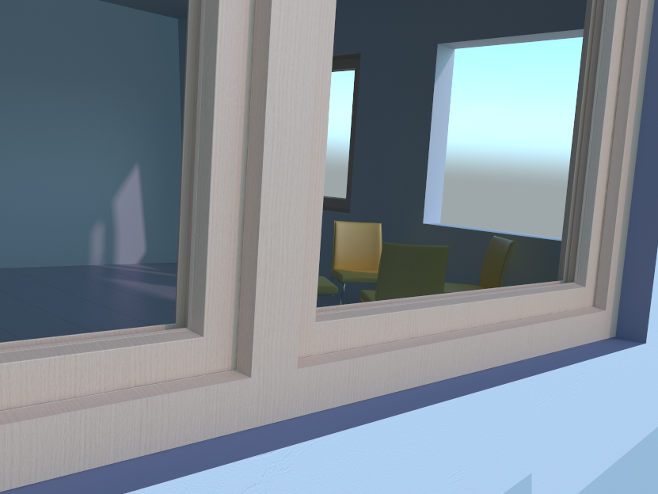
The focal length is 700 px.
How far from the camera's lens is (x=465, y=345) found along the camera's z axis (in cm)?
111

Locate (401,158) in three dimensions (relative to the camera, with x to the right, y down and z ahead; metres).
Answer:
(0.54, -0.65, 5.19)

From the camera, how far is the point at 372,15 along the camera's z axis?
537 cm

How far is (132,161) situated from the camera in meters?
7.02

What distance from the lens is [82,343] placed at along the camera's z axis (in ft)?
2.36

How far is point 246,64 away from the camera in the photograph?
0.79 metres

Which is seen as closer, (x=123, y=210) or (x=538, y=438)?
(x=538, y=438)

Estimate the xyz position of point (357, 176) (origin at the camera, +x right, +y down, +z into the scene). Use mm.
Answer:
(225, -557, 5526)

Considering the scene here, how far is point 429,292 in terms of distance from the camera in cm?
360

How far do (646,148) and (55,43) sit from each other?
621 centimetres

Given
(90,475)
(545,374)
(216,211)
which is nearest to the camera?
(90,475)

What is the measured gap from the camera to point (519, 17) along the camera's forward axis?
444cm

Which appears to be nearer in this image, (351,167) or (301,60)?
(301,60)

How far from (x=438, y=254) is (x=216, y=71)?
2864mm

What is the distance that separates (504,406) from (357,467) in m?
0.33

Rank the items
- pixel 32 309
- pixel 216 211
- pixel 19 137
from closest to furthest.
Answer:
1. pixel 216 211
2. pixel 32 309
3. pixel 19 137

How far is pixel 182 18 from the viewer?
7328 mm

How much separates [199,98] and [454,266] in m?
4.21

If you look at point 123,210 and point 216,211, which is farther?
point 123,210

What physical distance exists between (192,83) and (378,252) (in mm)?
4157

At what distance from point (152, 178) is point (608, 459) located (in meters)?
6.34

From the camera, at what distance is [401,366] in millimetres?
1003

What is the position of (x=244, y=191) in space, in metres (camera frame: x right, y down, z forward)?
(-0.10, -0.06, 0.81)
